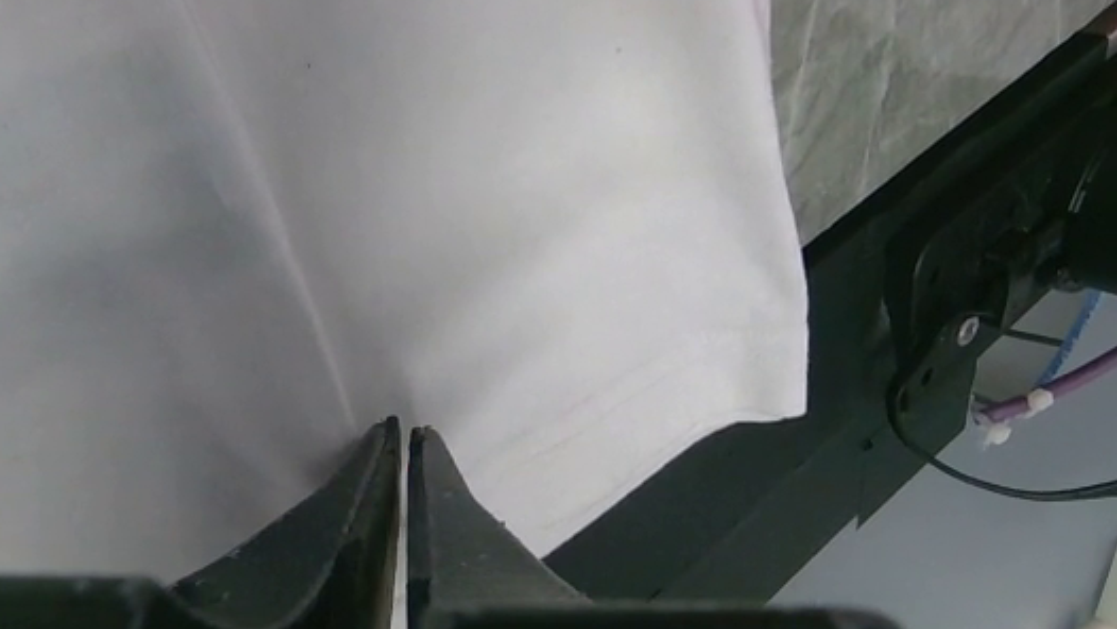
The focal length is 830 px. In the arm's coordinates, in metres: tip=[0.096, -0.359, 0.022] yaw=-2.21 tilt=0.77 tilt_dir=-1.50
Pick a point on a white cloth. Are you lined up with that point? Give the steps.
White cloth: pixel (196, 154)
Spot straight below the gripper: (377, 424)
Offset right in the image ≈ -0.029 m
Offset up in the image ≈ 0.052 m
Image right, in the arm's axes = (cos(yaw), sin(yaw)) = (cos(-2.21), sin(-2.21)) = (-0.597, -0.803)
Image up, in the arm's axes = (-sin(yaw), cos(yaw)) = (0.803, -0.597)
Move = offset right · image right + offset up · image up = -0.029 · (-0.597, -0.803) + 0.052 · (0.803, -0.597) = (0.059, -0.008) m
Target = tip + move = (0.096, -0.359) + (0.059, -0.008) = (0.155, -0.367) m
Distance to move = √(0.059² + (-0.008)²) = 0.060 m
Lined up (within 0.02 m)? 0.060 ≥ 0.02, so no
